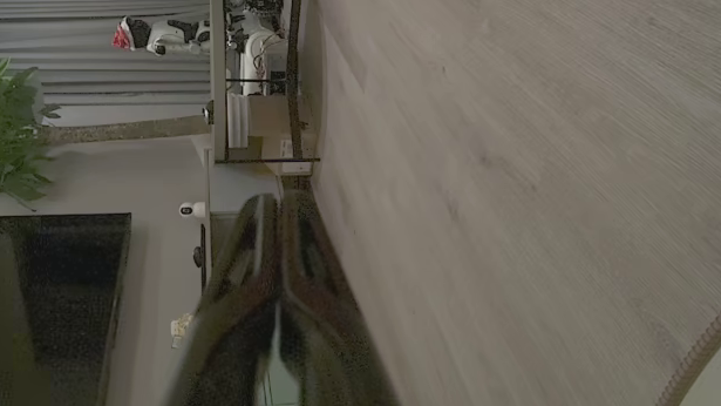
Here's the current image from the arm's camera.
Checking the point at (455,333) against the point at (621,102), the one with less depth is the point at (621,102).
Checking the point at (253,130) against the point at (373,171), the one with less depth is the point at (373,171).
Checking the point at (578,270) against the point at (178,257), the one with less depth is the point at (578,270).
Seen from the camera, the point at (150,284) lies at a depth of 2.7 m.
